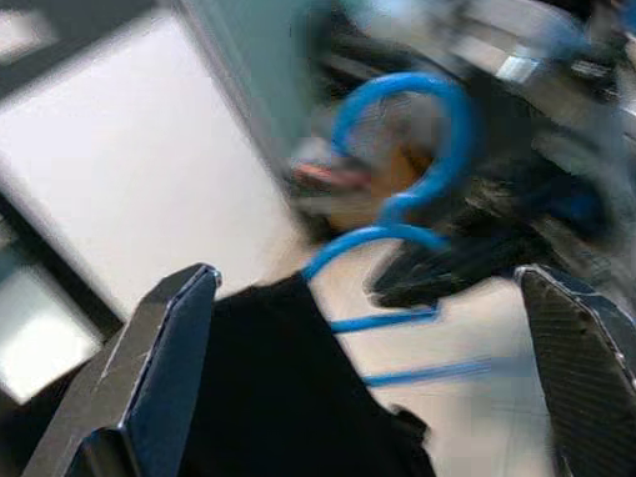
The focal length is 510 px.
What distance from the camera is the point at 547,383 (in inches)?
3.77

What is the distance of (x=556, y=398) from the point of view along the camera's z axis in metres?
0.09

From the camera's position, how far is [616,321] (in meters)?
0.08

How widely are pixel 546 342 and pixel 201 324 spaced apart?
66 mm

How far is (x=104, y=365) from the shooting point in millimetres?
76

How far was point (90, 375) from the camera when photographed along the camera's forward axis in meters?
0.07

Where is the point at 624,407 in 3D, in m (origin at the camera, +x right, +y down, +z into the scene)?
(0.044, 0.024, 0.072)

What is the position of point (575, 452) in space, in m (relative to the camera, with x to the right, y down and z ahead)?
(0.044, 0.036, 0.085)

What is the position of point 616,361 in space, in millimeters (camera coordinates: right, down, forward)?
(44, 18, 74)

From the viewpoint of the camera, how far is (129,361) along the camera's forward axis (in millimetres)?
77

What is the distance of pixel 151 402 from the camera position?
0.240 ft

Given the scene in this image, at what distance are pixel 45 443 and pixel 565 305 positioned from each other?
84 millimetres

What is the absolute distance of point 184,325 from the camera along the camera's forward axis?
89 millimetres

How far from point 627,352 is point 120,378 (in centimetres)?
7.4

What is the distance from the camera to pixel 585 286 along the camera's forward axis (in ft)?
0.30
